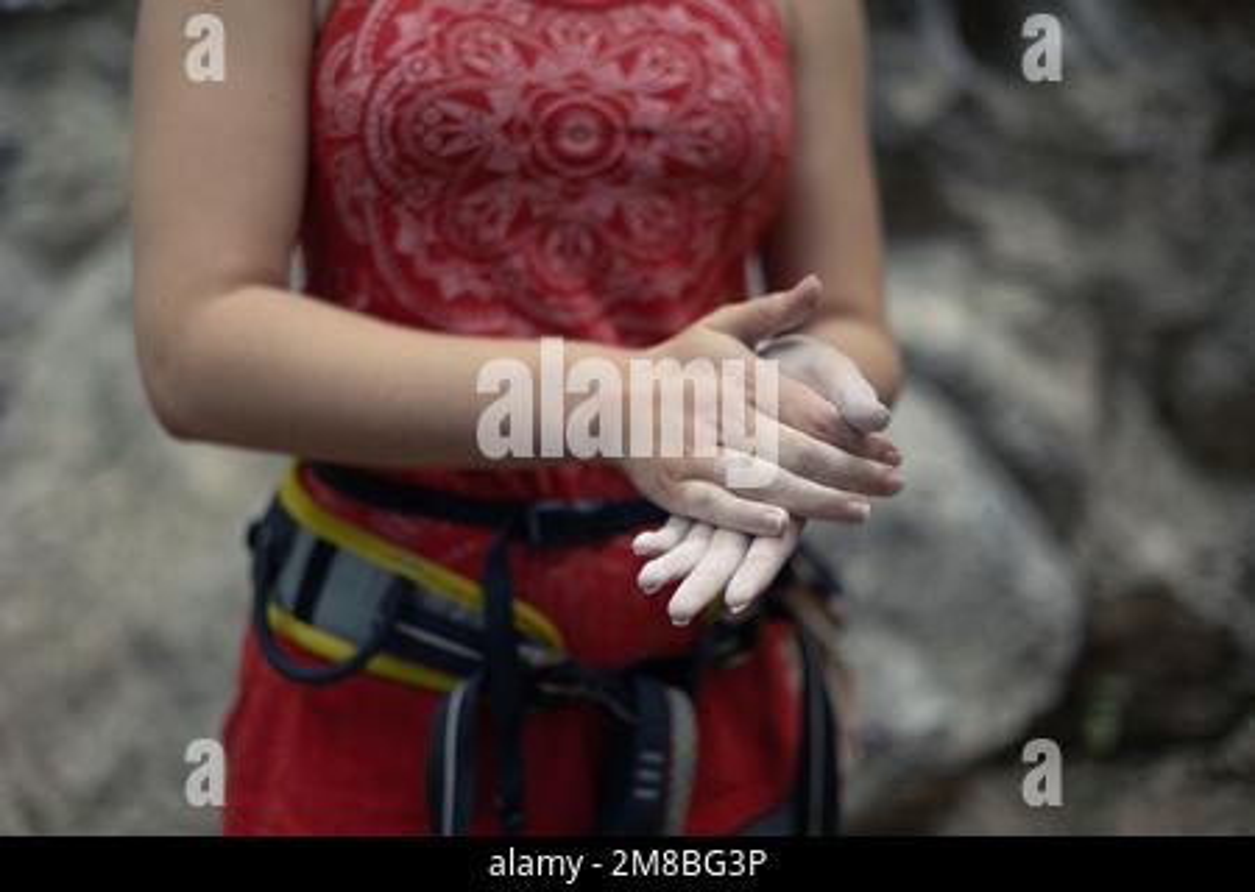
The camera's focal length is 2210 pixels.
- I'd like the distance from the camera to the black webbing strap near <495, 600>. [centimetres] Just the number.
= 117.3
